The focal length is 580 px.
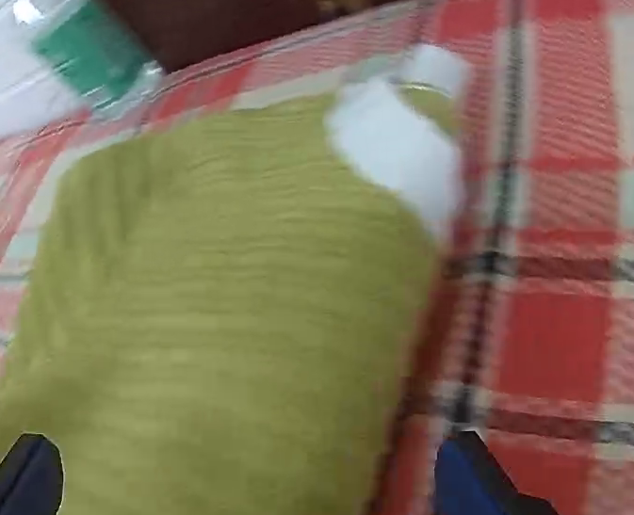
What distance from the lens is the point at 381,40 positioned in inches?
11.03

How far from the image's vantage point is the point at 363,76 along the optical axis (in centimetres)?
27.0

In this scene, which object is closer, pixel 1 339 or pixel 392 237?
pixel 392 237

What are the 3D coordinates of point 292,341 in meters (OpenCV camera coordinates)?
(-0.007, 0.025, 0.171)

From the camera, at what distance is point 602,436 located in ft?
0.450

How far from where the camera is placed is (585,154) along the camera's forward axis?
185 mm

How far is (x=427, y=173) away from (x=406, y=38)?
0.120m

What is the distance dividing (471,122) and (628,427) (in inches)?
5.15

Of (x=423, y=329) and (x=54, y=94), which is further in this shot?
(x=54, y=94)

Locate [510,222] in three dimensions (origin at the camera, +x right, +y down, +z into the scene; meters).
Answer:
(0.065, -0.012, 0.188)

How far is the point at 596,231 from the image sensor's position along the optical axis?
0.555 ft

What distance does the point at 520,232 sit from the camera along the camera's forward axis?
0.184 meters

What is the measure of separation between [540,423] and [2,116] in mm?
634

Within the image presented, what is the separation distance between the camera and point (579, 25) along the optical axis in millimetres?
214

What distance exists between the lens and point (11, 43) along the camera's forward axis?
46.6 centimetres

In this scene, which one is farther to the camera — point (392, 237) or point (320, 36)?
point (320, 36)

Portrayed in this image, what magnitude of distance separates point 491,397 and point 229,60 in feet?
0.958

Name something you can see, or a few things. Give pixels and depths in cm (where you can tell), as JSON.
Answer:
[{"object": "green label", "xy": [78, 48], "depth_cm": 38.7}, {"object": "white label", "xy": [398, 133]}, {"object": "sweater", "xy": [210, 359]}]
